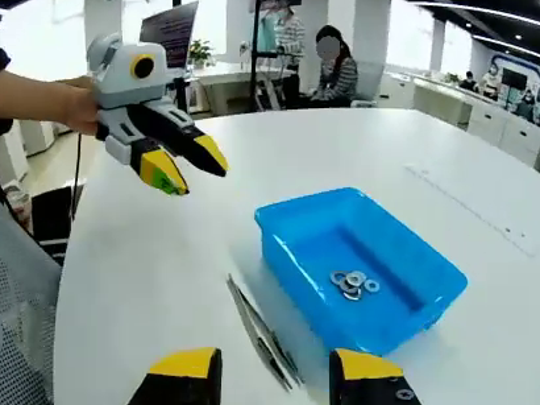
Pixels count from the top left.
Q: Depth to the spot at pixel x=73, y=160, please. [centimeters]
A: 254.3 centimeters.
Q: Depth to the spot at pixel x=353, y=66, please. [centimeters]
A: 195.7 centimeters.
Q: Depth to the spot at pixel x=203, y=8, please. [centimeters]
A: 343.9 centimeters.
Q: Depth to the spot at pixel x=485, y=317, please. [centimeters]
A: 19.7 centimeters.
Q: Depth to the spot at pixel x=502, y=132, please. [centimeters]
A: 172.0 centimeters.
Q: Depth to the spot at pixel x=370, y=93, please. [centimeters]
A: 230.1 centimeters.
